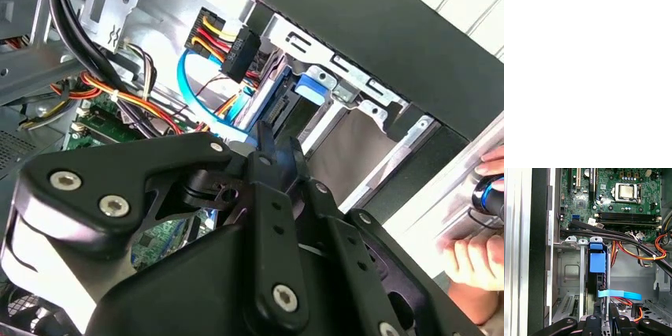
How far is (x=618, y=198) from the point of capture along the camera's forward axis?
32.7 cm

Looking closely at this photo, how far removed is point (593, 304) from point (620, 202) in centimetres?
24.8

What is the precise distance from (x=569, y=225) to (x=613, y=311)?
0.221 m

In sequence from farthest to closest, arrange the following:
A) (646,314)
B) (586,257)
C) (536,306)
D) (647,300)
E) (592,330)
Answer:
(647,300), (646,314), (586,257), (536,306), (592,330)

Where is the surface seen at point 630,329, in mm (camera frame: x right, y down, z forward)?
(29, 53, 91)

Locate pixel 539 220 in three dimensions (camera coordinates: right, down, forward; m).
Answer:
(-0.058, -0.038, 0.172)

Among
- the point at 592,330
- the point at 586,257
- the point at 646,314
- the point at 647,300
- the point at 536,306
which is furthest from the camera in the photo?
the point at 647,300

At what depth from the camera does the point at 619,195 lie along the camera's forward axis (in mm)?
326

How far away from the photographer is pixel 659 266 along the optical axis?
0.253 meters

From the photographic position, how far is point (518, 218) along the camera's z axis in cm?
17.1

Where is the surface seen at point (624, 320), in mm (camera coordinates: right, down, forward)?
(29, 53, 105)

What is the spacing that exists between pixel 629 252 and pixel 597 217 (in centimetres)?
12.0

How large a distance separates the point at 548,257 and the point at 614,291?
0.096 meters

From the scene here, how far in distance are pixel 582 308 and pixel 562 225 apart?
0.672 feet

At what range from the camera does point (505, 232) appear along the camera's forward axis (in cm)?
17.1

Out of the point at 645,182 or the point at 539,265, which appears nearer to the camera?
the point at 539,265

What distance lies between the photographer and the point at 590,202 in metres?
0.332

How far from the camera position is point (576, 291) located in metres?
0.337

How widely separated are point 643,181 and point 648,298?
0.294 metres

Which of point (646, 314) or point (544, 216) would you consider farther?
point (646, 314)

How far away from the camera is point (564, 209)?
32.4 centimetres

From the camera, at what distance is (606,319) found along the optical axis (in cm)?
19.4

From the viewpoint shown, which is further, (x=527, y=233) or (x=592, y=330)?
(x=527, y=233)
